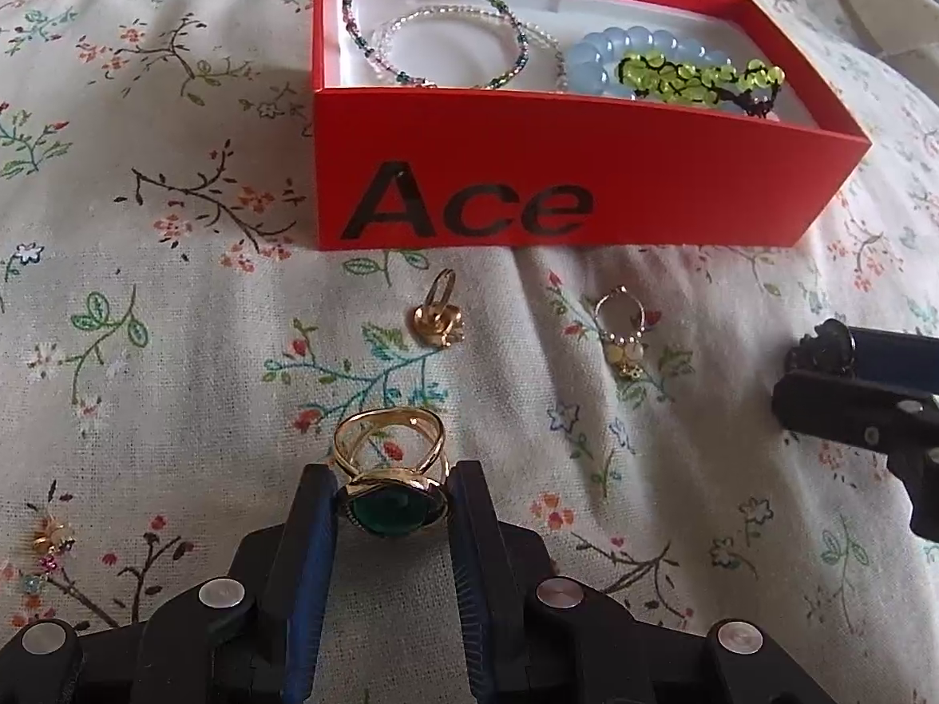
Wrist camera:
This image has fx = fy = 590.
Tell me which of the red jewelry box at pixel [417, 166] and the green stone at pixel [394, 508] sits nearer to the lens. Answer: the green stone
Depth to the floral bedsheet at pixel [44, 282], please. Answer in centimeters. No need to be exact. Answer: 14 centimeters
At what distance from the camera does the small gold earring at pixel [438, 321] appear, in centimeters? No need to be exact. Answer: 16 centimeters
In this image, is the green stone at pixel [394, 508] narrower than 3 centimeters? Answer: yes
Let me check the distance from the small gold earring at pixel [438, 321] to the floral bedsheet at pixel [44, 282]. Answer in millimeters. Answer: 112 millimeters
